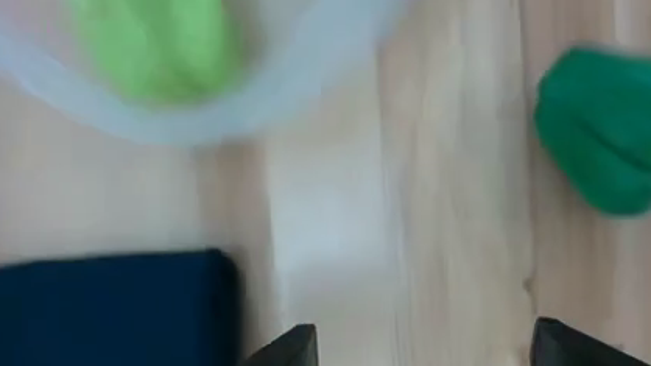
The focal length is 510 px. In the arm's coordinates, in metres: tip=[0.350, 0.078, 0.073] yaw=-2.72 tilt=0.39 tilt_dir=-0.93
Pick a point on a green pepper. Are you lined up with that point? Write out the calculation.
Green pepper: at (628, 126)
Where the gripper would land: (423, 314)
Offset right in the picture ≈ 0.059 m
Offset up in the picture ≈ 0.057 m
Picture right, in the arm's axes = (cos(yaw), sin(yaw)) = (cos(-2.72), sin(-2.72)) = (-0.912, -0.409)
Picture up, in the arm's axes = (-sin(yaw), cos(yaw)) = (0.409, -0.912)
Move = offset right * picture right + offset up * picture up = 0.059 * (-0.912, -0.409) + 0.057 * (0.409, -0.912) = (-0.030, -0.076) m
Goal = tip + move = (0.350, 0.078) + (-0.030, -0.076) = (0.320, 0.002) m
Distance to move = sqrt((-0.030)^2 + (-0.076)^2) = 0.082 m
Lined up (within 0.02 m)? 0.082 >= 0.02, so no
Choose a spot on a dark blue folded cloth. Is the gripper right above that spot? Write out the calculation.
Dark blue folded cloth: at (59, 344)
Where the gripper would land: (423, 314)
Offset right in the picture ≈ -0.133 m
Offset up in the picture ≈ -0.011 m
Picture right, in the arm's axes = (cos(yaw), sin(yaw)) = (cos(-2.72), sin(-2.72)) = (-0.912, -0.409)
Picture up, in the arm's axes = (-sin(yaw), cos(yaw)) = (0.409, -0.912)
Move = offset right * picture right + offset up * picture up = -0.133 * (-0.912, -0.409) + (-0.011) * (0.409, -0.912) = (0.117, 0.064) m
Goal = tip + move = (0.350, 0.078) + (0.117, 0.064) = (0.467, 0.142) m
Distance to move = sqrt(0.117^2 + 0.064^2) = 0.133 m
Lined up (within 0.02 m)? 0.133 >= 0.02, so no
